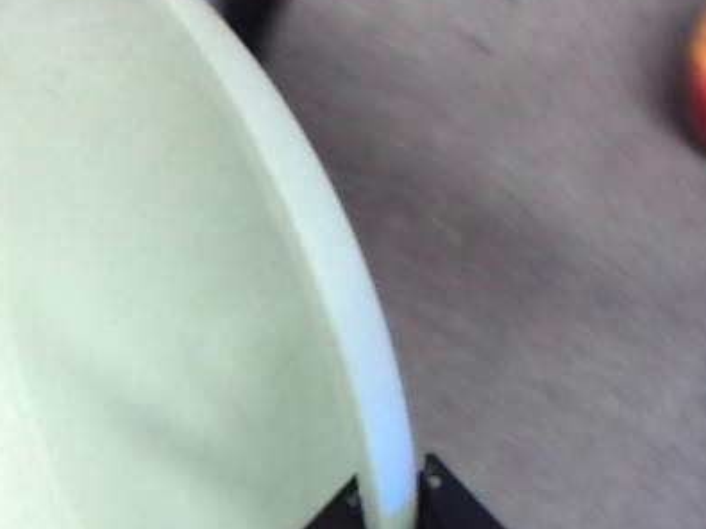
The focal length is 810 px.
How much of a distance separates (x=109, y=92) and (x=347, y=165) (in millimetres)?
212

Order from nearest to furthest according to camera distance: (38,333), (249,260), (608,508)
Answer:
(249,260)
(38,333)
(608,508)

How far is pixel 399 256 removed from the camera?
354 mm

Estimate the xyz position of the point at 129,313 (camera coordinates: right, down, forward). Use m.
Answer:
(-0.051, 0.012, 0.191)

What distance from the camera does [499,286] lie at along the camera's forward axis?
1.091 ft

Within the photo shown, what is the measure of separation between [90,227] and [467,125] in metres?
0.200

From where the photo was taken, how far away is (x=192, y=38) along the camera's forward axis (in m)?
0.104

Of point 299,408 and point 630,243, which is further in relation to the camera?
point 630,243

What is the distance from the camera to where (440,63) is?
362mm

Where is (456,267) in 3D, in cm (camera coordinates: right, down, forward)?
(4.4, 0.1, 34.2)

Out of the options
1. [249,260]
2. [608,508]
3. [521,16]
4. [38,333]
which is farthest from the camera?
[521,16]

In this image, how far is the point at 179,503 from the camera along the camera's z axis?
0.192m

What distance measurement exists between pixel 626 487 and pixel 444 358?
3.49 inches

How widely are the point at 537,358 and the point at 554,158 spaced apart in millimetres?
83

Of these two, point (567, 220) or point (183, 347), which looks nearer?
point (183, 347)

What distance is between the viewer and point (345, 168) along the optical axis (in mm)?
372

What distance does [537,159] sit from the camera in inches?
13.21

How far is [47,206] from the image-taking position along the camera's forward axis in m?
0.201

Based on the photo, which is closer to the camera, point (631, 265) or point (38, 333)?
point (38, 333)

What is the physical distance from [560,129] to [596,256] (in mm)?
56

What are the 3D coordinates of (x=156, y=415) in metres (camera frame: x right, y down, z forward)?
(-0.046, 0.036, 0.193)

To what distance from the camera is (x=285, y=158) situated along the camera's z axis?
0.101 meters

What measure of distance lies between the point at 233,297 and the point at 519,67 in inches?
8.94
